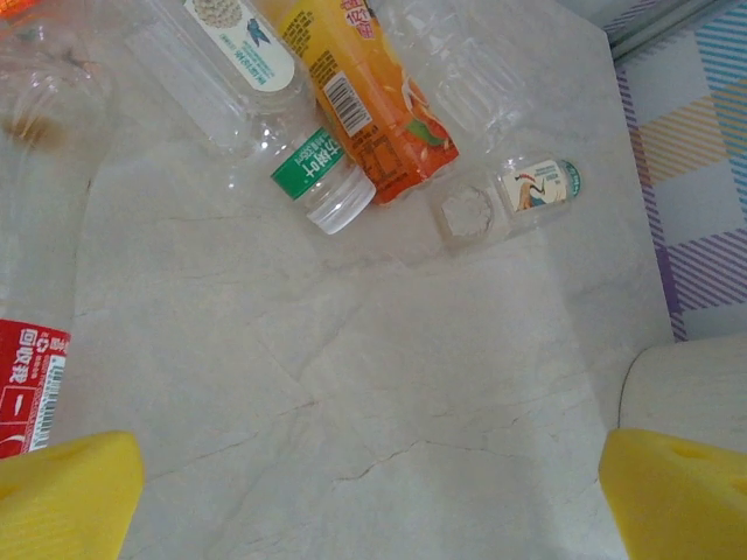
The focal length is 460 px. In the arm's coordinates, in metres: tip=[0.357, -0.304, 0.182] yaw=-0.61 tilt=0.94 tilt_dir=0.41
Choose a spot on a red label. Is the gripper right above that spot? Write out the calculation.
Red label: at (32, 349)
Where the gripper would land: (172, 439)
Offset right in the image ≈ -0.061 m
Offset up in the image ≈ 0.029 m
Image right, in the arm's axes = (cos(yaw), sin(yaw)) = (cos(-0.61), sin(-0.61)) = (0.820, -0.573)
Image up, in the arm's axes = (-sin(yaw), cos(yaw)) = (0.573, 0.820)
Move = offset right · image right + offset up · image up = -0.061 · (0.820, -0.573) + 0.029 · (0.573, 0.820) = (-0.033, 0.059) m
Target = tip + move = (0.357, -0.304) + (-0.033, 0.059) = (0.324, -0.245) m
Length of the move = √((-0.033)² + 0.059²) = 0.068 m
Lined up (within 0.02 m)? 0.068 ≥ 0.02, so no
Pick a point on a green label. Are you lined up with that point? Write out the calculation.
Green label: at (320, 152)
Where the gripper would land: (172, 439)
Offset right in the image ≈ 0.045 m
Offset up in the image ≈ 0.142 m
Image right, in the arm's axes = (cos(yaw), sin(yaw)) = (cos(-0.61), sin(-0.61)) = (0.820, -0.573)
Image up, in the arm's axes = (-sin(yaw), cos(yaw)) = (0.573, 0.820)
Move = offset right · image right + offset up · image up = 0.045 · (0.820, -0.573) + 0.142 · (0.573, 0.820) = (0.118, 0.091) m
Target = tip + move = (0.357, -0.304) + (0.118, 0.091) = (0.475, -0.213) m
Length of the move = √(0.118² + 0.091²) = 0.149 m
Lined up (within 0.02 m)? 0.149 ≥ 0.02, so no
